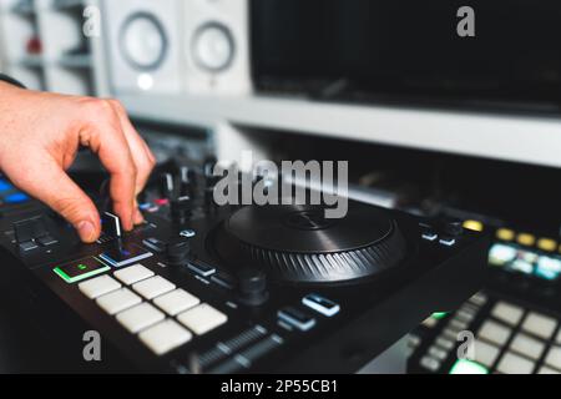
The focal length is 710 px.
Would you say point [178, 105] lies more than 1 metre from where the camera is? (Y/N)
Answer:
Y
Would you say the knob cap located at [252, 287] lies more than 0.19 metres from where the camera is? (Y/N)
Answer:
Y
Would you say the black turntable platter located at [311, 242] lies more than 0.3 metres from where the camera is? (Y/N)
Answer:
Y
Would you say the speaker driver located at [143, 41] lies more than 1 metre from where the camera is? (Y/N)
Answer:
Y
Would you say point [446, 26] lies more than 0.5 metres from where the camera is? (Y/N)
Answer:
Y
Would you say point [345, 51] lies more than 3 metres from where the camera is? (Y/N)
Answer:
N
